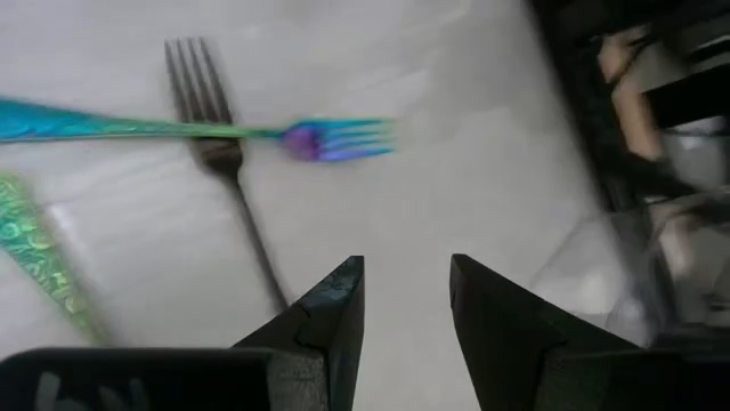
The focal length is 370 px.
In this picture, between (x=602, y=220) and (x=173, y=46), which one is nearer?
(x=173, y=46)

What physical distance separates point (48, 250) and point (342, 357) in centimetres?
15.6

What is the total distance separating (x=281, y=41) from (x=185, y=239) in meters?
0.13

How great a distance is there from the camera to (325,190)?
0.23 metres

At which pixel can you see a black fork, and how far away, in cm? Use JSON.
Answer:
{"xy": [229, 171], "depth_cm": 19.9}

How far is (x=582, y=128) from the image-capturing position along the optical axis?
0.38 metres

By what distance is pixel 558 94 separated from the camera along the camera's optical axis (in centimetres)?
38.0

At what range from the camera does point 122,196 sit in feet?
0.57

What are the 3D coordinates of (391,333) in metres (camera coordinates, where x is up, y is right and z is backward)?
(-0.082, 0.016, -0.244)

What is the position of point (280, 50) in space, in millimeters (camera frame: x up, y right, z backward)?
(96, -53, -224)

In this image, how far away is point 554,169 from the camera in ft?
1.19

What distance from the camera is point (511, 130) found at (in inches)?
13.14

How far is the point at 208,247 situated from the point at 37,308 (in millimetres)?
71

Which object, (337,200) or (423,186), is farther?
(423,186)

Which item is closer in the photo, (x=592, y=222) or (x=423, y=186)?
(x=423, y=186)

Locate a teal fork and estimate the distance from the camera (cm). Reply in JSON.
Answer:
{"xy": [172, 128], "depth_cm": 18.6}

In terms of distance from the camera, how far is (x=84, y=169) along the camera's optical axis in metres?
0.17

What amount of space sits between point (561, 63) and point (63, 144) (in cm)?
40.6

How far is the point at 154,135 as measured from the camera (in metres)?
0.18
